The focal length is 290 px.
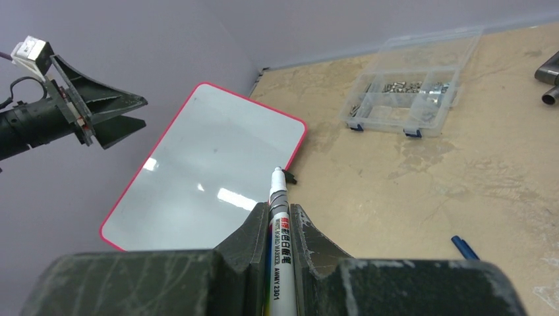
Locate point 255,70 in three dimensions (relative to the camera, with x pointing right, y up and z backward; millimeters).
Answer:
(-106, 328, -1028)

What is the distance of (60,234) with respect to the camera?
2.135ft

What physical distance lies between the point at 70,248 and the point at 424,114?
0.82 meters

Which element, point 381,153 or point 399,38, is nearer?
point 381,153

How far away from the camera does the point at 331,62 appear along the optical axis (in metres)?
0.78

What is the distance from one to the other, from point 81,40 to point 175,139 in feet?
1.03

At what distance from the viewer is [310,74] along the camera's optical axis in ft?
2.65

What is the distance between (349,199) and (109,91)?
420 millimetres

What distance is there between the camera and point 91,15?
2.148ft

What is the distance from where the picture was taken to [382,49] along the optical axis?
27.36 inches

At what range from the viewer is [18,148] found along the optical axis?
377 mm

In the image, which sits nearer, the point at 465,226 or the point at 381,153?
the point at 465,226

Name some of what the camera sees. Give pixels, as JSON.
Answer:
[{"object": "marker", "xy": [279, 245]}]

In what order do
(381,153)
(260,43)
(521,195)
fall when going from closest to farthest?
(521,195)
(381,153)
(260,43)

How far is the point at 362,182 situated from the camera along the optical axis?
20.45 inches

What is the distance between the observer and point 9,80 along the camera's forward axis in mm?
567

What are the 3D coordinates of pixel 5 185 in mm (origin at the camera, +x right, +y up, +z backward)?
(-569, -48, -576)

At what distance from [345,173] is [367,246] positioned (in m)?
0.15
